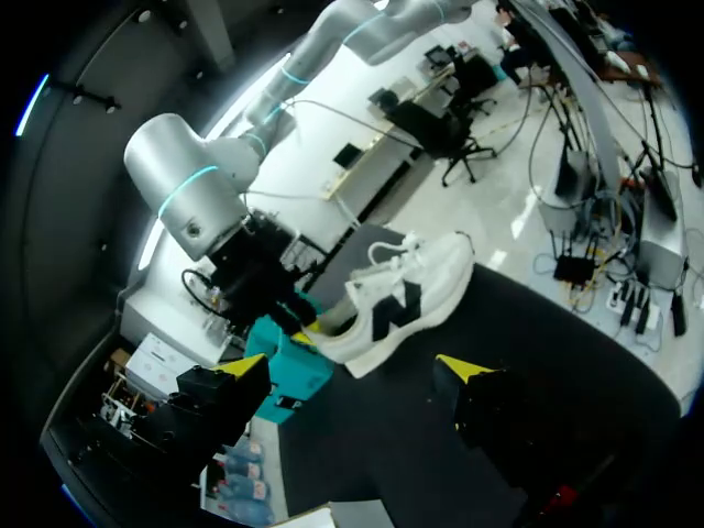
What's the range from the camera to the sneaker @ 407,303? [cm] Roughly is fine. 31 cm
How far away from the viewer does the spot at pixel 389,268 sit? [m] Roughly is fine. 0.34 m
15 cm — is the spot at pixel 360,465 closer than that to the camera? No
